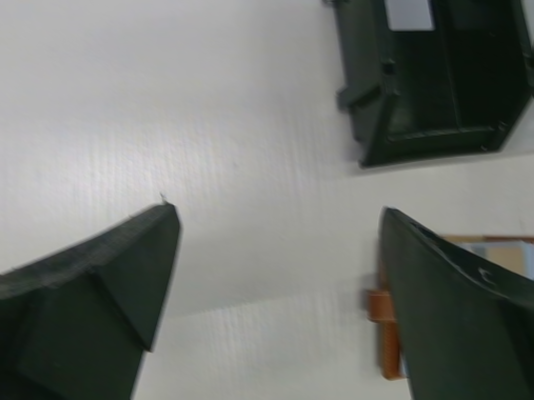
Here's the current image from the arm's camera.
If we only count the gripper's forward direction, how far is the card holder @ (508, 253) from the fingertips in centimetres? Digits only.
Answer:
8.0
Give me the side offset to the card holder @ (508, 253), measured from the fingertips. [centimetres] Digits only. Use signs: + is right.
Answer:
18.5
